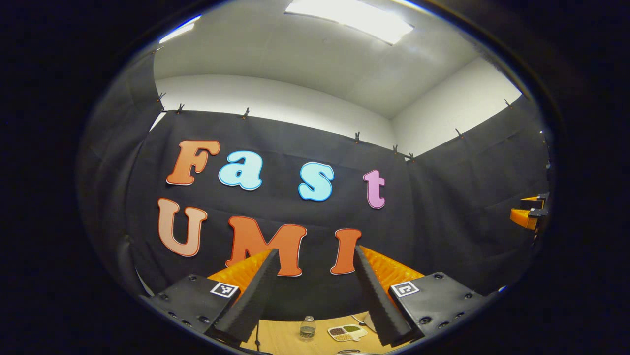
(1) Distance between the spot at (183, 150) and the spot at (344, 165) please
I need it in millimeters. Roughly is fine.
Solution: 813
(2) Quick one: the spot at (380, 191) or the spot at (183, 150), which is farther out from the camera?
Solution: spot at (380, 191)
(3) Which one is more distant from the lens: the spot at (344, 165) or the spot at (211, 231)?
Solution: spot at (344, 165)
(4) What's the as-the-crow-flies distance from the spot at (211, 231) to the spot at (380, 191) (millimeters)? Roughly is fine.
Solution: 830
